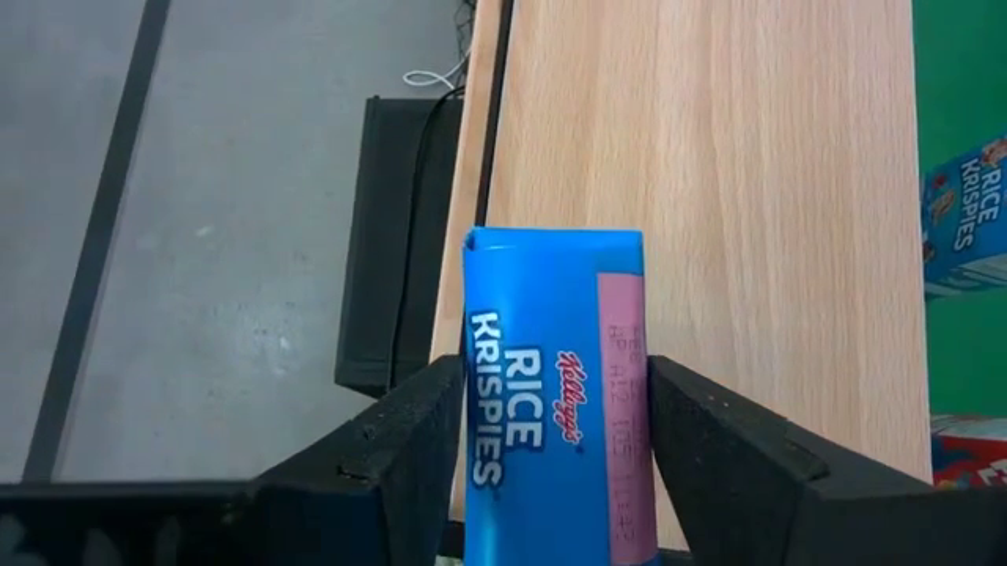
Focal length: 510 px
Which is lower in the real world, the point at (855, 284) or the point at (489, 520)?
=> the point at (855, 284)
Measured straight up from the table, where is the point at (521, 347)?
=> 5.0in
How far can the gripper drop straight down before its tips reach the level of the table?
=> 4.5in
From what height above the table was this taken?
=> 8.9in
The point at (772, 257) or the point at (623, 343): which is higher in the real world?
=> the point at (623, 343)
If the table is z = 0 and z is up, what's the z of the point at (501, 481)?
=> 5.0in
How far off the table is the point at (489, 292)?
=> 4.9in
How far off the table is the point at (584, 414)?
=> 5.0in
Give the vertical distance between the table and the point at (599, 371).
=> 5.0in
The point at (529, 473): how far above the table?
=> 5.0in
